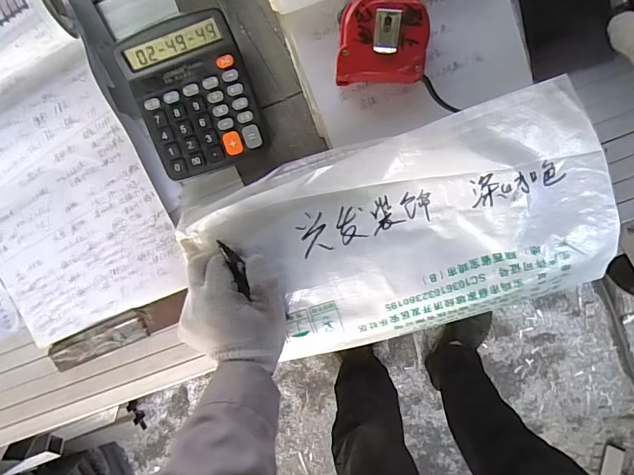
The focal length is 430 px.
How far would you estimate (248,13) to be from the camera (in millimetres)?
448

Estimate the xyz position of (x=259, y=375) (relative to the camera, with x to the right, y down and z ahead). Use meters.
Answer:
(-0.057, 0.137, 0.429)

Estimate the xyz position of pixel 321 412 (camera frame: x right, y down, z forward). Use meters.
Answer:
(0.013, 0.473, 1.162)

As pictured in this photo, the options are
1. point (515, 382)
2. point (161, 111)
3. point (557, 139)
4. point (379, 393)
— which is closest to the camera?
point (557, 139)

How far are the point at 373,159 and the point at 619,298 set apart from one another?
3.207 feet

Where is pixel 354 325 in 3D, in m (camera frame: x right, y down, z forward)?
(0.042, 0.099, 0.484)

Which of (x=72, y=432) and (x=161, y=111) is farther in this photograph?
(x=72, y=432)

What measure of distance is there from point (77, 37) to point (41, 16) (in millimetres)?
32

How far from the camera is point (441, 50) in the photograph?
436mm

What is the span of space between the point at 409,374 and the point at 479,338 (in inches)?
8.09

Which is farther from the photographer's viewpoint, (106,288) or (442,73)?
(106,288)

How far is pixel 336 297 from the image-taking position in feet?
1.574

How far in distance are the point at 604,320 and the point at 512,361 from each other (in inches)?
9.79

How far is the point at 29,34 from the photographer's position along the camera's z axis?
0.421 meters

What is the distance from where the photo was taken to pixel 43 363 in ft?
1.680

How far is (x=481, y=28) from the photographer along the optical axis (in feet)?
1.408

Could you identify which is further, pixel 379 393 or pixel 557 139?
pixel 379 393

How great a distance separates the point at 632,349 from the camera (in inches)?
42.75

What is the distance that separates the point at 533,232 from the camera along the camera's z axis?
1.446ft

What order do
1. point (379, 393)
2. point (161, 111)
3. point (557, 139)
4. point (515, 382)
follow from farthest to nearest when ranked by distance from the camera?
1. point (515, 382)
2. point (379, 393)
3. point (161, 111)
4. point (557, 139)

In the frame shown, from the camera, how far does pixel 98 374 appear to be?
0.524m

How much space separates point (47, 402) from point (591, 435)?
1.255 meters

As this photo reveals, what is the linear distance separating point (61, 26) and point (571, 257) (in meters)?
0.555
